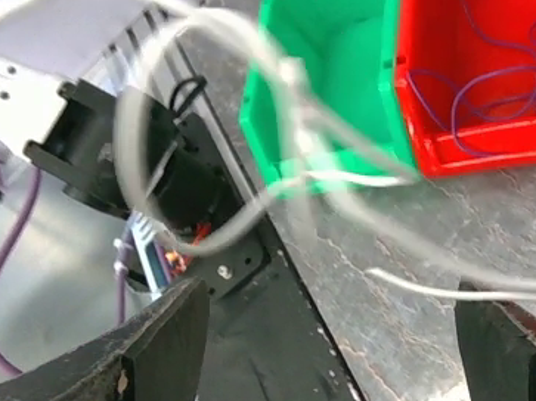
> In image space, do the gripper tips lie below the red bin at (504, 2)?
yes
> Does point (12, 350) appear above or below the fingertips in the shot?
below
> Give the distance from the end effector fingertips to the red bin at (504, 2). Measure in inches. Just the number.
13.7
